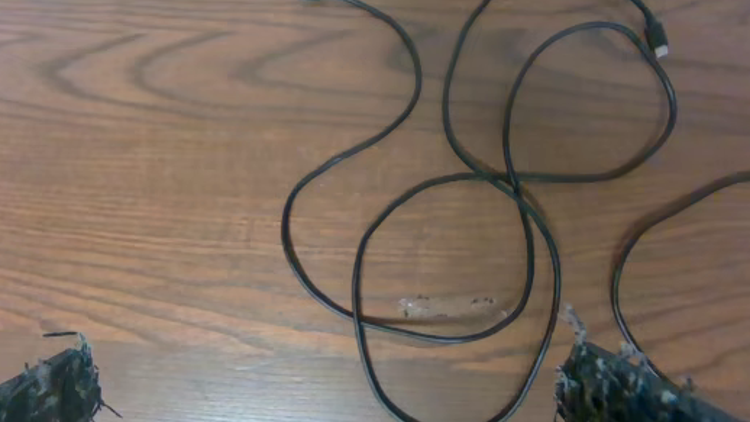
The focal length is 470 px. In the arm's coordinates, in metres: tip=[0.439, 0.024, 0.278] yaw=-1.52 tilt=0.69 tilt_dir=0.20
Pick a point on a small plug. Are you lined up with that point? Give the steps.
Small plug: at (656, 35)
Where the gripper would land if lowered vertically: (360, 354)
Offset right in the picture ≈ 0.246 m
Offset up in the picture ≈ 0.252 m
Picture right, in the arm's axes = (cos(yaw), sin(yaw)) = (cos(-1.52), sin(-1.52)) = (0.051, -0.999)
Picture up, in the arm's axes = (-sin(yaw), cos(yaw)) = (0.999, 0.051)
Move = offset right × picture right + offset up × picture up = 0.246 × (0.051, -0.999) + 0.252 × (0.999, 0.051) = (0.264, -0.233) m
Target = tip + move = (0.439, 0.024) + (0.264, -0.233) = (0.703, -0.209) m
Distance to move = √(0.264² + (-0.233)²) = 0.352 m
Lined up (within 0.02 m)? 0.352 ≥ 0.02, so no
